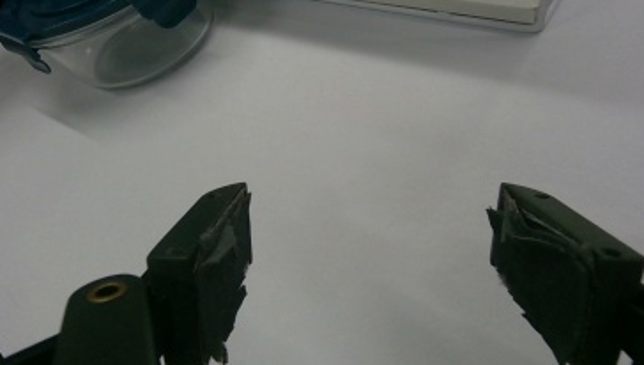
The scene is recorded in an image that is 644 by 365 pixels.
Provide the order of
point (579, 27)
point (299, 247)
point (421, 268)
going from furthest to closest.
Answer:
point (579, 27) → point (299, 247) → point (421, 268)

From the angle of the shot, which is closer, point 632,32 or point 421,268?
point 421,268

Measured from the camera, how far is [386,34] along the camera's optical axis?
0.259m

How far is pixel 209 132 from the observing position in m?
0.253

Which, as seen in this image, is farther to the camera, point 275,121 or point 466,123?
point 275,121

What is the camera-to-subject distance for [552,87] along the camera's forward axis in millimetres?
198

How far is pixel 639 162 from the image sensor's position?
0.163 m

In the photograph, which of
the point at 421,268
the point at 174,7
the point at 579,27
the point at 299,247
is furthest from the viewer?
the point at 174,7

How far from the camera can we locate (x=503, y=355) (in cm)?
13.8

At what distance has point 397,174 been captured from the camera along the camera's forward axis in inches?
7.68

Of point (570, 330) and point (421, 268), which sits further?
point (421, 268)

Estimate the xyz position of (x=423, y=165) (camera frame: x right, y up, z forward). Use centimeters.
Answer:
(5.2, 0.9, 19.4)

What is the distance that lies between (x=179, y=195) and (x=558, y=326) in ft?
0.668

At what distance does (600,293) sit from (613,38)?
0.205m

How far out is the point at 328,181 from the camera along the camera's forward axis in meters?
0.205

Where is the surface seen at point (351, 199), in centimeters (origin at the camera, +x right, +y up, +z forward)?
(1.5, -0.9, 19.5)

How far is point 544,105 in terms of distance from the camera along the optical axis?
7.62 inches

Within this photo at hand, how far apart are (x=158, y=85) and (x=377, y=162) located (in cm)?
19.1

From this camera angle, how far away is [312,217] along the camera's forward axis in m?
0.195

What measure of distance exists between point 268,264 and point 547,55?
0.626ft

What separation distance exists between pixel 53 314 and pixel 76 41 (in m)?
0.167

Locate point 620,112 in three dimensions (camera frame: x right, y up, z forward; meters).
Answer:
(0.145, 0.034, 0.179)

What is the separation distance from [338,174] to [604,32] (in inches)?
6.68
